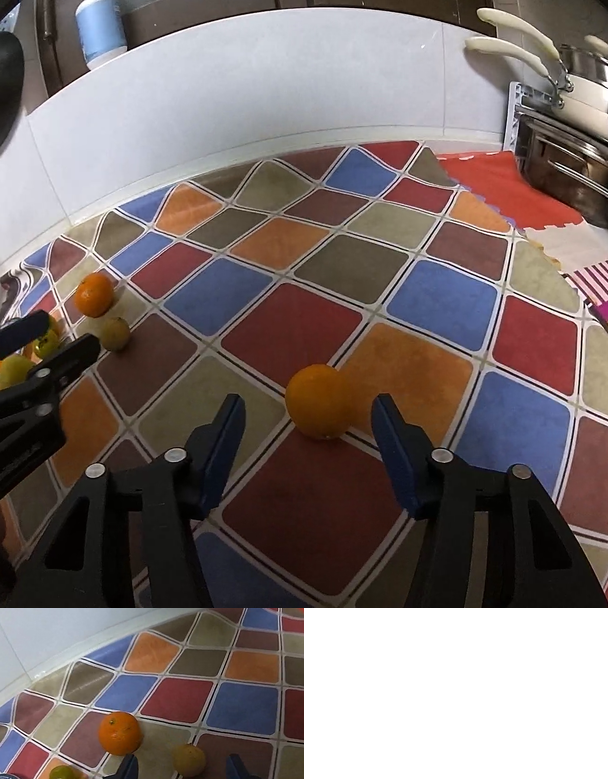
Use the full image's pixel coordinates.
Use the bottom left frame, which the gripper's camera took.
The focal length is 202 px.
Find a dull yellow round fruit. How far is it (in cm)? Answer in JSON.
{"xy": [189, 759], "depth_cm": 15.0}
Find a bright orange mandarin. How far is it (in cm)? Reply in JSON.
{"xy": [120, 733], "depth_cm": 17.1}
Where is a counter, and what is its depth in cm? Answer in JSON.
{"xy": [249, 710], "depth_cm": 19.8}
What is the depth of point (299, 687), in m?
0.207
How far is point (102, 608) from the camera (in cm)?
26.9
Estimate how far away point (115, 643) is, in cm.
28.7
